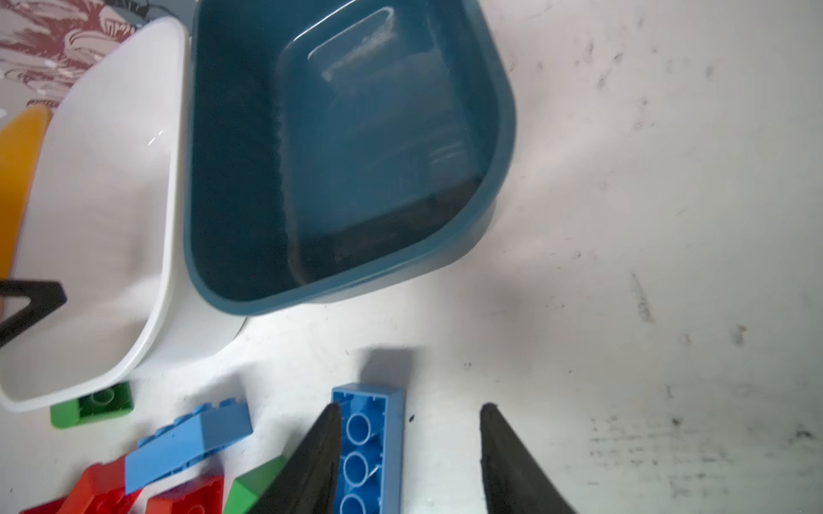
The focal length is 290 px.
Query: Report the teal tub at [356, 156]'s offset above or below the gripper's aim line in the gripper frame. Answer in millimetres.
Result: 54 up
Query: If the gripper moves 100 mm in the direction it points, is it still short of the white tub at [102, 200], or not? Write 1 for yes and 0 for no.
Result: 1
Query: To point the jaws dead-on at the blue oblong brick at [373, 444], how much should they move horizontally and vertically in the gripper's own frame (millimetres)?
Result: 16 left / 53 down
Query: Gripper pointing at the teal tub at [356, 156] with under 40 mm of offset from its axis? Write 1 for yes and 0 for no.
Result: 0
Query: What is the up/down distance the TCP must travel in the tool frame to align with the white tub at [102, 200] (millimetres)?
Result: 15 up
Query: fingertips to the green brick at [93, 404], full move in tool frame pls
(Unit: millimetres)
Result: 229 left / 99 down / 81 forward
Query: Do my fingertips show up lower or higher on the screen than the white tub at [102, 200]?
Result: lower
